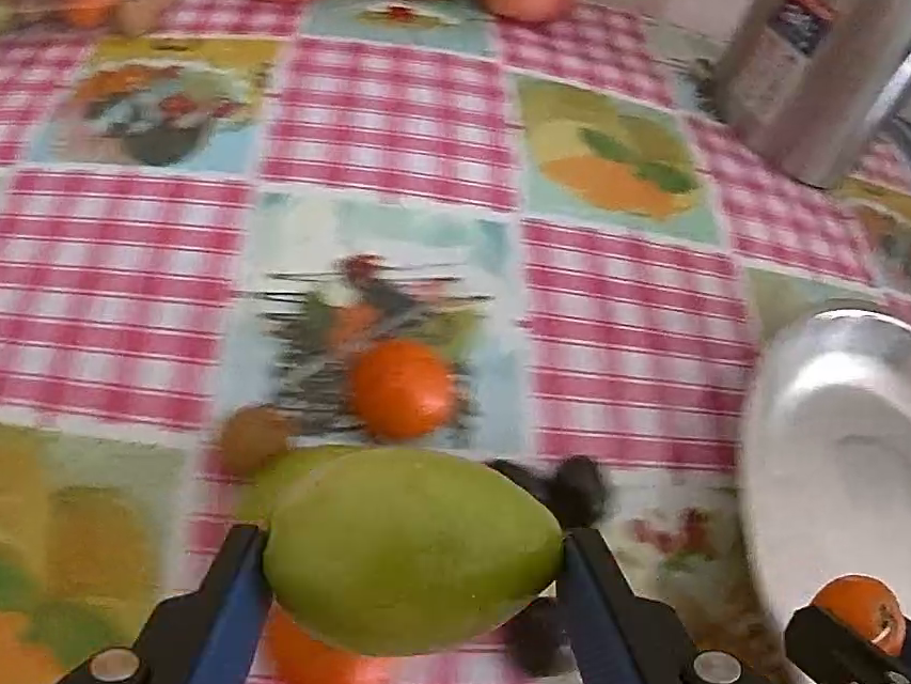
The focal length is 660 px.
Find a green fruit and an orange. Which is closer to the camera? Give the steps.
Green fruit: at (397, 552), depth ≈ 10.2 cm
Orange: at (397, 383), depth ≈ 21.7 cm
Depths: 10.2 < 21.7
Closer: green fruit
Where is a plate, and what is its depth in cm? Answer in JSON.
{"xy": [878, 465], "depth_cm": 26.9}
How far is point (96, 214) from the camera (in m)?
0.265
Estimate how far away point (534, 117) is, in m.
0.337
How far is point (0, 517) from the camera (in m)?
0.195
